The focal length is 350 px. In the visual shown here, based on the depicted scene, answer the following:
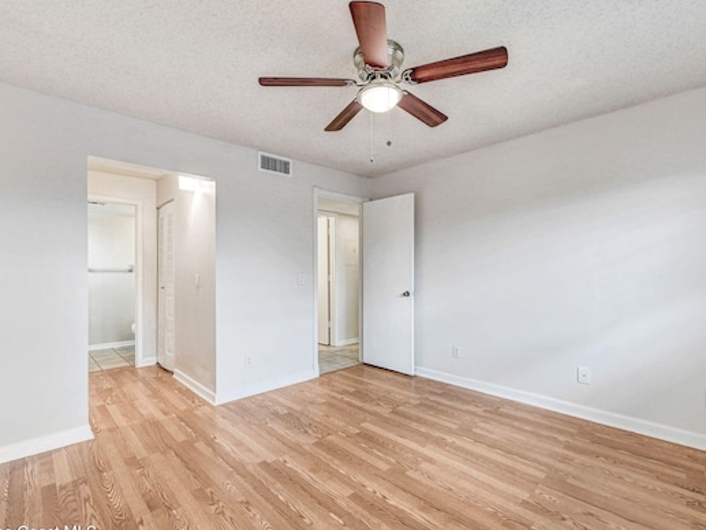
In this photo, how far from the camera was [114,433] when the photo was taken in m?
2.59

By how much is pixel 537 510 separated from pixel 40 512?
8.32ft

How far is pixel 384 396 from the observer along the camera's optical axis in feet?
11.1

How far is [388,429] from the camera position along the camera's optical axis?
8.83 feet

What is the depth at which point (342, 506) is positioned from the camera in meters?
1.82

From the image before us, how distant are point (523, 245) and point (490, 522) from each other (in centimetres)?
229

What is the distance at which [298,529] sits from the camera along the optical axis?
1.66 meters

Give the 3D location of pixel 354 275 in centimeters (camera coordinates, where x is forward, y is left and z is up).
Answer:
(587, -2, -18)

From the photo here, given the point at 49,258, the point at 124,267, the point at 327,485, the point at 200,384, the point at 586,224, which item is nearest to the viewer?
the point at 327,485

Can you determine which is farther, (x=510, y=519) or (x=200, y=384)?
(x=200, y=384)

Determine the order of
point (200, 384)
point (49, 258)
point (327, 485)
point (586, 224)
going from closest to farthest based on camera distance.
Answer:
point (327, 485) → point (49, 258) → point (586, 224) → point (200, 384)

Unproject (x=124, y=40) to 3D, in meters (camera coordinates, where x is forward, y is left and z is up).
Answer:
(1.85, 1.21, 1.18)

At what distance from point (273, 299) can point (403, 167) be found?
2.17 m

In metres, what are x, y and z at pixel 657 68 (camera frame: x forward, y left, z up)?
(2.18, -1.85, 1.19)

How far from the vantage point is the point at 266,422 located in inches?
110

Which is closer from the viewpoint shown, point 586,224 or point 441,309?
point 586,224

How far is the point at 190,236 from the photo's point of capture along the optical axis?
3.68 m

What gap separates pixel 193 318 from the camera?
11.8 feet

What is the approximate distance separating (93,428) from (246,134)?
8.76 ft

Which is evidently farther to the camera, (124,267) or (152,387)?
(124,267)

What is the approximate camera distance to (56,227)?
240 cm

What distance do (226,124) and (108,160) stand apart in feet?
3.01

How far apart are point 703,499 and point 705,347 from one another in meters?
1.00
